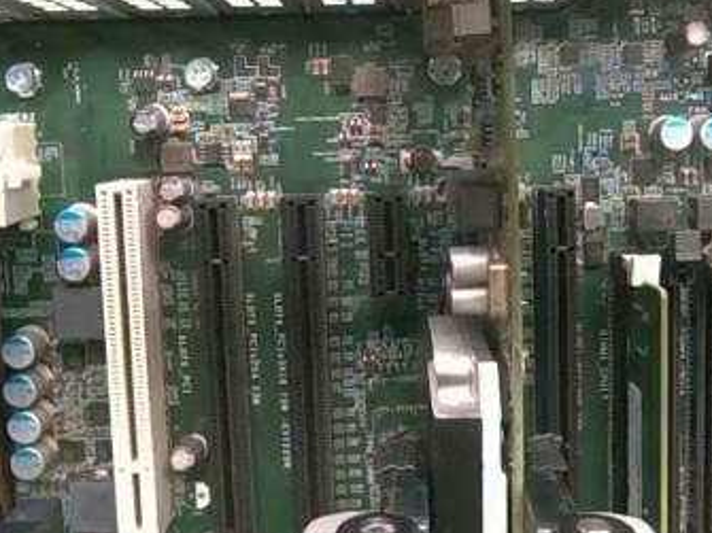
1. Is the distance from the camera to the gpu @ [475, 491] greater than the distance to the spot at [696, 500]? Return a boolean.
False
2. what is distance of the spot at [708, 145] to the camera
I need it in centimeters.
19.5 cm.
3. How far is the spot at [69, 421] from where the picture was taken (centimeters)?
21.7 cm.
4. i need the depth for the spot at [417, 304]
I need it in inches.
8.3 in.
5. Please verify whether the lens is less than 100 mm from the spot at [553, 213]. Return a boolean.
False
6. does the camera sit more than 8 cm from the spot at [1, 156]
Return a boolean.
True
